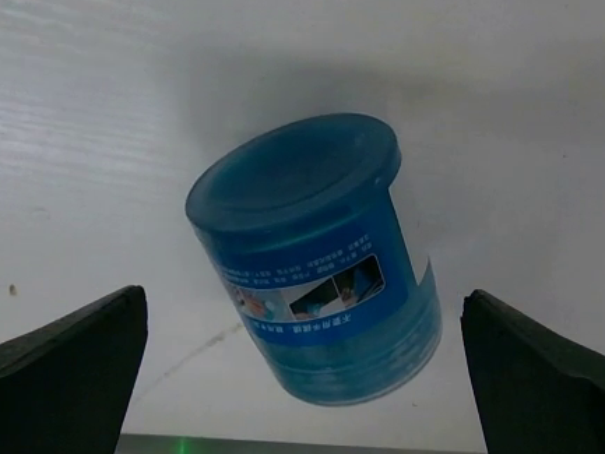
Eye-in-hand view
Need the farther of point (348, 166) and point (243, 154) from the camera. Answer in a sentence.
Point (243, 154) lies farther out.
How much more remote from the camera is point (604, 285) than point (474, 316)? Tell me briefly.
Around 0.096 m deeper.
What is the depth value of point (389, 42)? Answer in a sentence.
It's about 0.173 m away.
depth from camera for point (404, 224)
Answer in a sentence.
That's 0.151 m.
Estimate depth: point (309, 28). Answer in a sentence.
I'd estimate 0.169 m.
